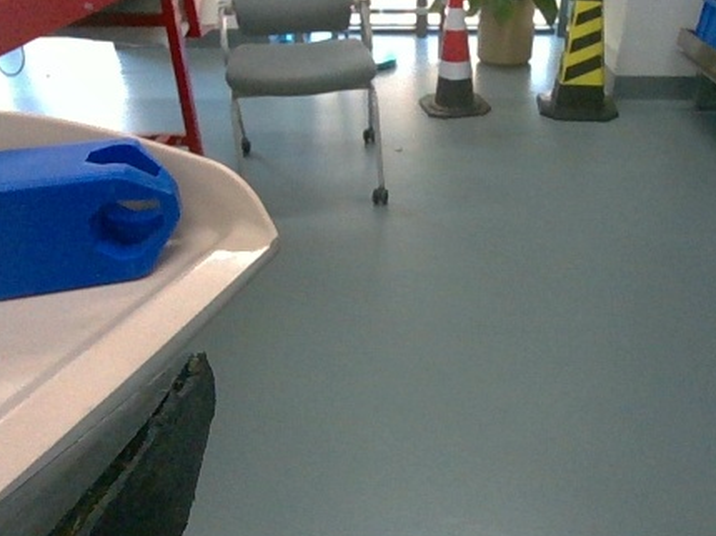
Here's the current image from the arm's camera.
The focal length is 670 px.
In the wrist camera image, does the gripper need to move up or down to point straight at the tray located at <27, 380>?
Down
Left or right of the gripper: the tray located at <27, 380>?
Left
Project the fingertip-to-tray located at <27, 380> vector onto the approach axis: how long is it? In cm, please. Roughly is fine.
9 cm
